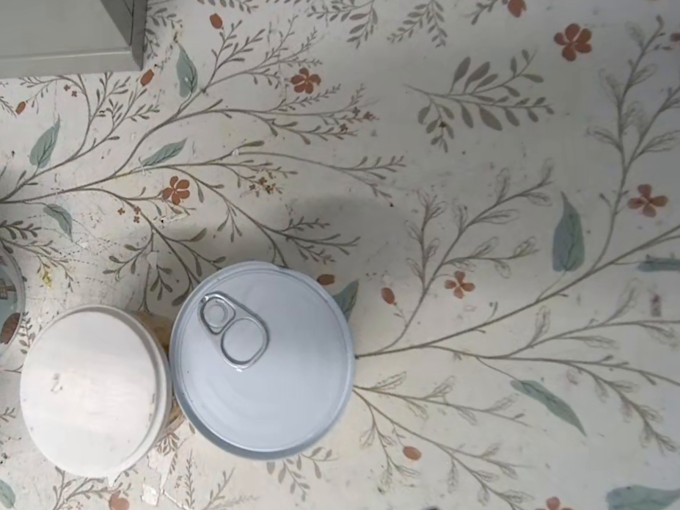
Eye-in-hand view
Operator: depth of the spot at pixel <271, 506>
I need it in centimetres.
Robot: Around 24.9 cm
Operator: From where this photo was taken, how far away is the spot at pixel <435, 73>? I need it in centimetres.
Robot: Around 28.6 cm
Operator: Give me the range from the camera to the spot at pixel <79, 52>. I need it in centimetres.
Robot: Around 25.5 cm
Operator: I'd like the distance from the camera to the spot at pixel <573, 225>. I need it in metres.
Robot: Around 0.278 m
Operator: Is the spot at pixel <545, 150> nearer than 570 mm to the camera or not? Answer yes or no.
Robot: Yes
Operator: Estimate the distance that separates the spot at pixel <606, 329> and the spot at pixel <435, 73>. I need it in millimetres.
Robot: Around 140 mm
